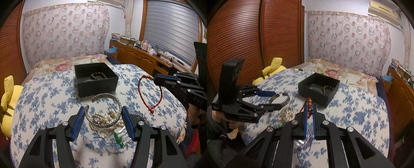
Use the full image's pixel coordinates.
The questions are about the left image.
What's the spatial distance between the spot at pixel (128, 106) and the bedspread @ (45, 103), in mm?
264 millimetres
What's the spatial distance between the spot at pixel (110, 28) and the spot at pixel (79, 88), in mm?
2356 millimetres
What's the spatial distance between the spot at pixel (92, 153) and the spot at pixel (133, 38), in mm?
2310 millimetres
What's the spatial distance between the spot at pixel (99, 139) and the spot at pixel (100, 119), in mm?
47 millimetres
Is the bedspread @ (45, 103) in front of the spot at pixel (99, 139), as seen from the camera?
No
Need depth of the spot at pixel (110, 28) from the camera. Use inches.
72 inches
